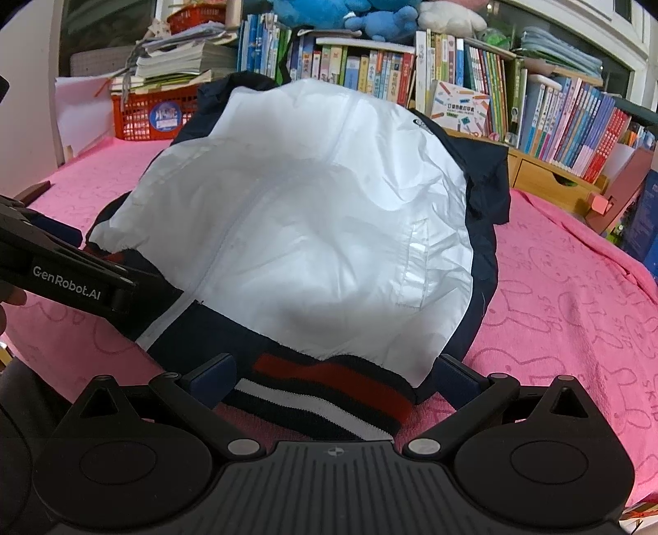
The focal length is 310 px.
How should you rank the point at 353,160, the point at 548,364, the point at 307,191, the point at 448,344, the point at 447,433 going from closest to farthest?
the point at 447,433 → the point at 448,344 → the point at 548,364 → the point at 307,191 → the point at 353,160

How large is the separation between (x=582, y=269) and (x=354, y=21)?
23.83 inches

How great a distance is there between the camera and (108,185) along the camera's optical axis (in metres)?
0.367

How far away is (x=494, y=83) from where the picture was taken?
0.484m

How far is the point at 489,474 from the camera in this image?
0.044 m

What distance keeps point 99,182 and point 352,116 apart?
0.416 m

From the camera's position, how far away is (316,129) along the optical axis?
0.351 meters

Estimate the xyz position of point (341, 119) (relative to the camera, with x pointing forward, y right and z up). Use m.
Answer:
(0.351, 0.008, 0.208)

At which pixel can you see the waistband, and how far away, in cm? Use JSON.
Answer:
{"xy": [324, 387], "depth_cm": 14.3}

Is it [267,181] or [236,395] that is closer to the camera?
[236,395]

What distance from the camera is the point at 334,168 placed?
334 mm

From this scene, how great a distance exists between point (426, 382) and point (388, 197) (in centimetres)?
22.1

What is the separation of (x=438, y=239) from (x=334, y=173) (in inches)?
5.42

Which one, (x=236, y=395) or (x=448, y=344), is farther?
(x=448, y=344)

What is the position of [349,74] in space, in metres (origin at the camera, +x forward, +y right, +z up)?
(0.524, 0.029, 0.430)

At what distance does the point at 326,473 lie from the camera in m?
0.049

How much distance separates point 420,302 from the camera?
20.2 centimetres

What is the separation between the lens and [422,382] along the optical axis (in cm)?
15.2
